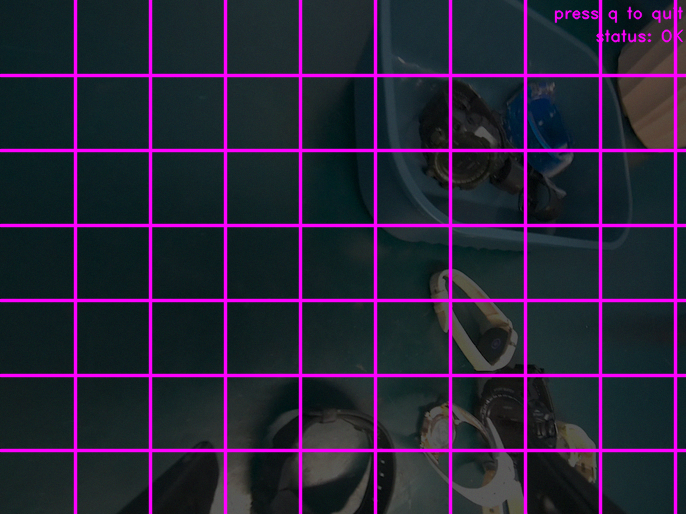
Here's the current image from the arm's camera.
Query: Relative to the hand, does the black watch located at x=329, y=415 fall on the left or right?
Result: Left.
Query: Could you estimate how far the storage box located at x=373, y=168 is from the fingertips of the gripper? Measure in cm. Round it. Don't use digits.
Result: Thirteen centimetres.
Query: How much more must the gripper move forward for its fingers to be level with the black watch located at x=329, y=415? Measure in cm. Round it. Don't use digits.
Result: Five centimetres.
